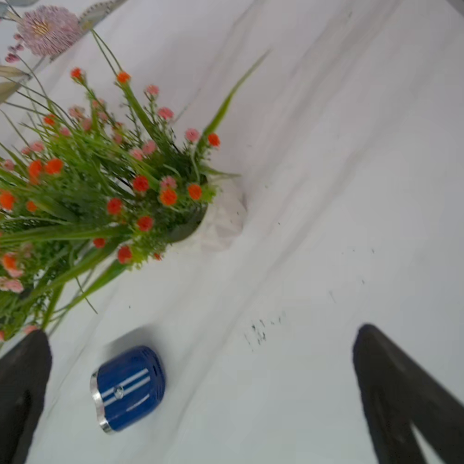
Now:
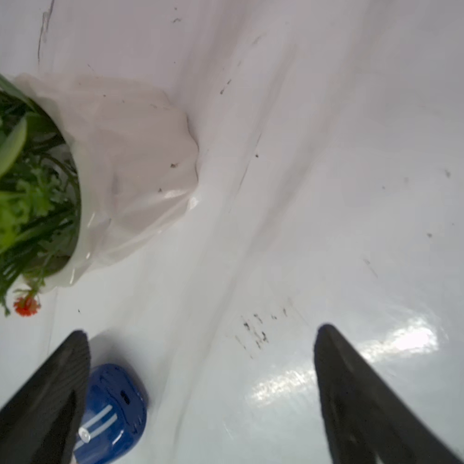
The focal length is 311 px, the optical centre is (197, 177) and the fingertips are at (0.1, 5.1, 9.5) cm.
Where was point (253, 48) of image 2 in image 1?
[286, 170]
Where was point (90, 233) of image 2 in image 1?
[205, 223]
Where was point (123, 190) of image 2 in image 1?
[220, 211]
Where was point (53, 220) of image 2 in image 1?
[191, 213]
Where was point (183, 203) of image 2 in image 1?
[232, 239]
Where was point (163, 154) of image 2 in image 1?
[235, 205]
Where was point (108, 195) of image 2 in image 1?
[216, 208]
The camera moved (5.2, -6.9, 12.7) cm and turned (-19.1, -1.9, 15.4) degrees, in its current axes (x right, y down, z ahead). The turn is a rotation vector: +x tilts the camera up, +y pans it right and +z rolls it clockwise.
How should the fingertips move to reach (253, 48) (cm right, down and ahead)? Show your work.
Match in image 1: (286, 170)
Lens distortion: small
With the camera's turn undone = (286, 170) rotated by (19.1, 1.9, -15.4) degrees = (285, 34)
Shift in x = 285 - 253 = 32 px
Pixels from centre = 285 - 197 = 88 px
Depth = (focal length * move right - pixels from centre * move ahead) / shift = (311 * 5.2 - 88 * 12.7) / 32 = (1617.2 - 1117.6) / 32 = 499.6 / 32 = 15.6 cm
Right of the camera ≈ 2.8 cm
Down from the camera ≈ -6.0 cm
From the fingertips = (right, down, depth) - fingertips = (2.8, -6.0, 15.6) - (0.1, 5.1, 9.5) = (2.7, -11.1, 6.1) cm
Would the fingertips close on that exact spot? no
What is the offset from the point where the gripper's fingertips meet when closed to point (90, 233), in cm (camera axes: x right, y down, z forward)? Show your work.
Match in image 1: (205, 223)
Lens distortion: small
With the camera's turn undone = (205, 223) rotated by (19.1, 1.9, -15.4) degrees = (213, 114)
Shift in x = 213 - 90 = 123 px
Pixels from centre = 213 - 197 = 16 px
Depth = (focal length * move right - pixels from centre * move ahead) / shift = (311 * 5.2 - 16 * 12.7) / 123 = (1617.2 - 203.2) / 123 = 1414 / 123 = 11.5 cm
Right of the camera ≈ -3.9 cm
Down from the camera ≈ 1.9 cm
From the fingertips = (right, down, depth) - fingertips = (-3.9, 1.9, 11.5) - (0.1, 5.1, 9.5) = (-4.0, -3.2, 2.0) cm
Would the fingertips close on that exact spot? no
